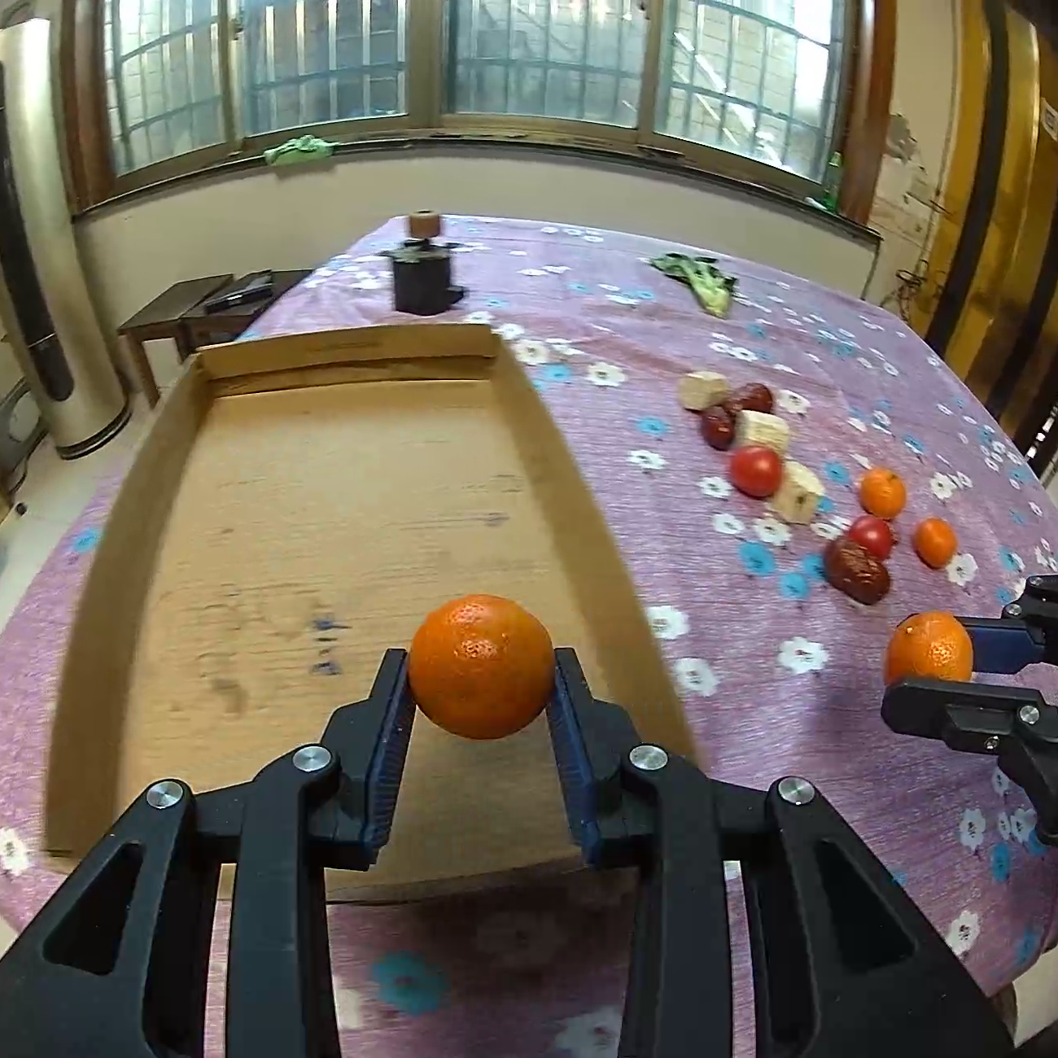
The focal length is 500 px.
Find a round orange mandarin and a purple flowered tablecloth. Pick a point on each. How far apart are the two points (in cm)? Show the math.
Round orange mandarin: at (481, 666), depth ~ 10.3 cm
Purple flowered tablecloth: at (666, 326), depth ~ 41.7 cm
Offset in the image plane ~ 28.2 cm
Depth offset = 41.7 - 10.3 = 31.4 cm
Distance = sqrt(offset in the image plane**2 + depth offset**2) = sqrt(28.2**2 + 31.4**2) = 42.2 cm
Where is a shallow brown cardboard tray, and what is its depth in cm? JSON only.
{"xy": [130, 492], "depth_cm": 19.4}
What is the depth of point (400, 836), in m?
0.14
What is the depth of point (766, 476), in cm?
25.2
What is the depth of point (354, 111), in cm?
113.8
